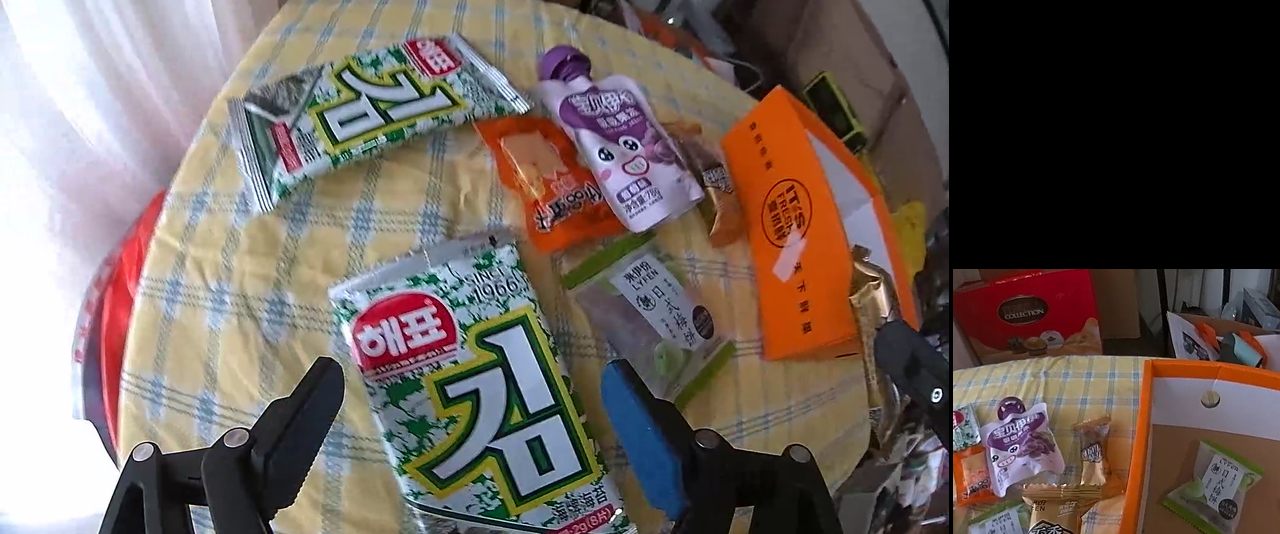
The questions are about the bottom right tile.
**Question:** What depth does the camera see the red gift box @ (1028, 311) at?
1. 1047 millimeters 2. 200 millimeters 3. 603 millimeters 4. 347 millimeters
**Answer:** 3

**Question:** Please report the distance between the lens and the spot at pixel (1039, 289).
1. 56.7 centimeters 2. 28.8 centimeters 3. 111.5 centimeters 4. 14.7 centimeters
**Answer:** 1

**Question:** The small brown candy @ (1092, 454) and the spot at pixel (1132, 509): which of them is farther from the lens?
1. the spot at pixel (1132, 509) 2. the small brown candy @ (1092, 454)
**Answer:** 2

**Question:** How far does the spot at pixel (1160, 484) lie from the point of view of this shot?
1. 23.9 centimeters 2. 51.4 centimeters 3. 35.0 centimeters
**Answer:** 1

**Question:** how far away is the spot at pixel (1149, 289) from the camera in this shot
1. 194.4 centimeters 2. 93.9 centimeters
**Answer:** 2

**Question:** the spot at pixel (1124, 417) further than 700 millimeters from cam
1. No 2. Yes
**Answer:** 1

